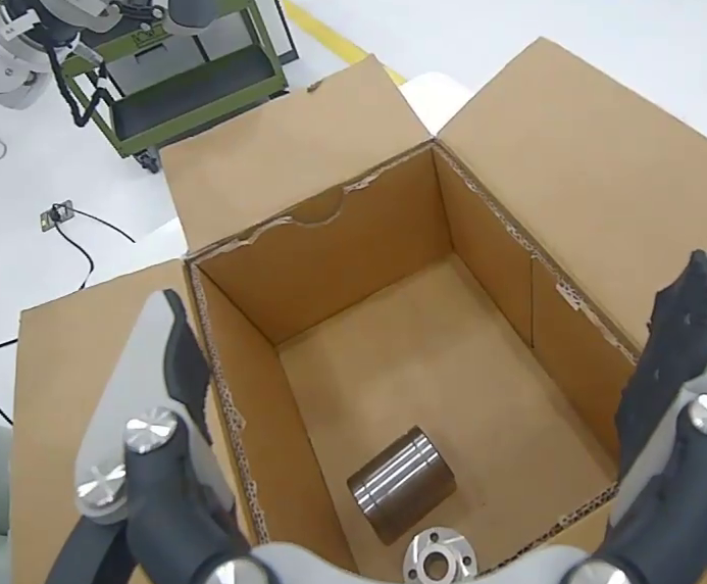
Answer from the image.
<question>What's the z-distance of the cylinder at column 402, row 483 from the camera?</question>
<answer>Its depth is about 14.5 in.</answer>
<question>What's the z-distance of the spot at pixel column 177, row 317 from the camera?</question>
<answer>Its depth is about 4.4 in.</answer>
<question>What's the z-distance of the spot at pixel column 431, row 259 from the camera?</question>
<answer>Its depth is about 20.3 in.</answer>
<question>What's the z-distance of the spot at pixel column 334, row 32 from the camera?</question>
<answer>Its depth is about 84.4 in.</answer>
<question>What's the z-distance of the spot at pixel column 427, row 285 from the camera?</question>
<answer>Its depth is about 20.0 in.</answer>
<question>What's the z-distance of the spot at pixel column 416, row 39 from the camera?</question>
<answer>Its depth is about 76.5 in.</answer>
